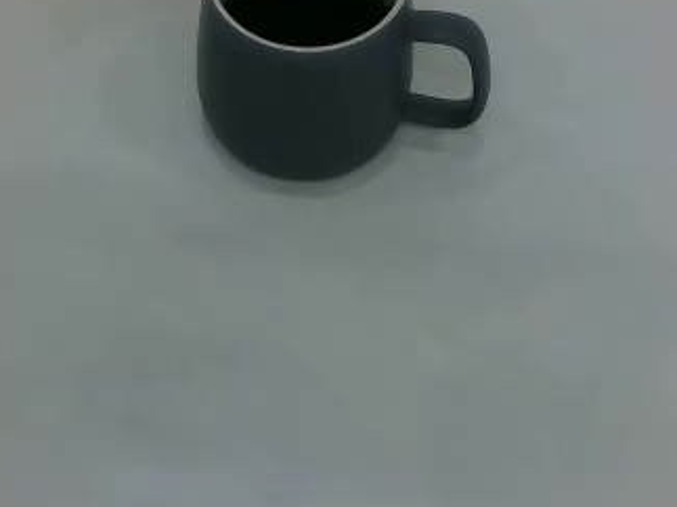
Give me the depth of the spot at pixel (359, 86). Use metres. 0.526 m
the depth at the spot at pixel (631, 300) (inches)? 21.9 in
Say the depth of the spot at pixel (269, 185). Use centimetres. 57.3 cm
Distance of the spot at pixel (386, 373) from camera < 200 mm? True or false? false
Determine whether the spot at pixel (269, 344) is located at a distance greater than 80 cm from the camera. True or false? false
